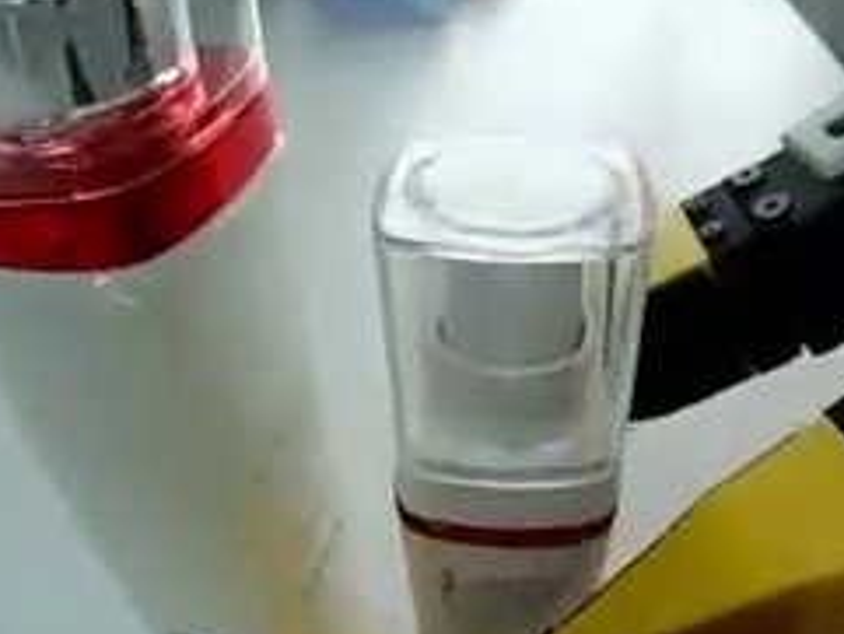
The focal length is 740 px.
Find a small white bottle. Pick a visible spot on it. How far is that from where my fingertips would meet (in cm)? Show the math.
Where the fingertips would meet: at (473, 622), depth: about 12.4 cm
Small white bottle: at (509, 243), depth: about 7.0 cm
Ahead = object depth - fingertip depth = 7.0 - 12.4 = -5.4 cm
Right of the fingertips: about 0.5 cm
Down from the fingertips: about -5.9 cm
Distance = sqrt(ahead^2 + right^2 + down^2) = sqrt((-5.4)^2 + 0.5^2 + (-5.9)^2) = 8.0 cm
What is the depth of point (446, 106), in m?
0.410
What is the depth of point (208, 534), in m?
0.095
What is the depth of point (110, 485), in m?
0.087
